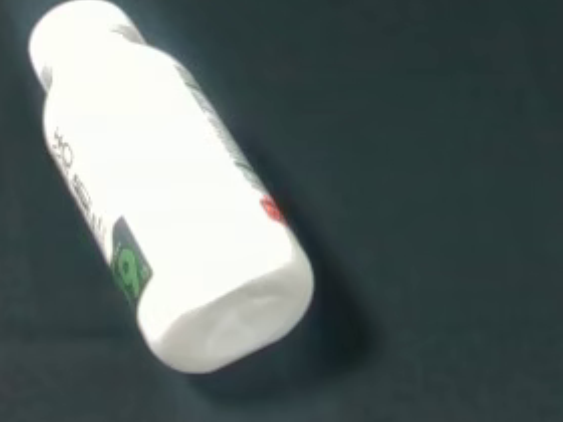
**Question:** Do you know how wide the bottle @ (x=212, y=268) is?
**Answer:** 5.4 cm.

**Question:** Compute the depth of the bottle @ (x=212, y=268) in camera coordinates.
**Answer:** 36.5 cm.

